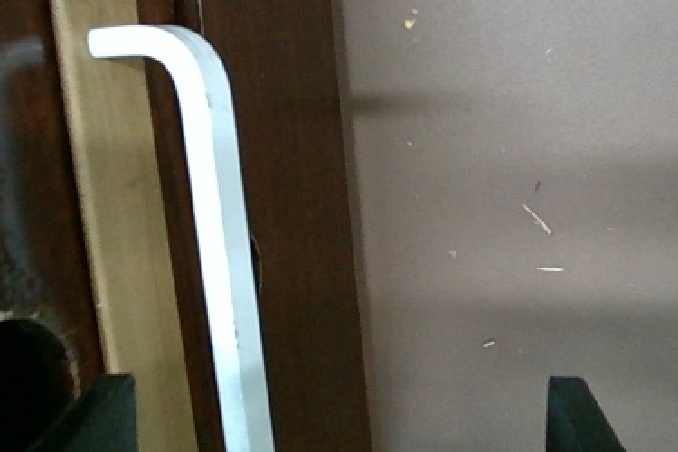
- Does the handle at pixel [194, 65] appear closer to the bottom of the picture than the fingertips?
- No.
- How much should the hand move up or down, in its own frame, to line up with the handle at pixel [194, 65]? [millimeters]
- Up by 77 mm.
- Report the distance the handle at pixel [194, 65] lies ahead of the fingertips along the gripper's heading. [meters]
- Approx. 0.008 m.
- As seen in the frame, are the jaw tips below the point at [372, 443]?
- No.
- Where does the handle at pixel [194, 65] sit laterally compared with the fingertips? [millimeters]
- Left by 35 mm.
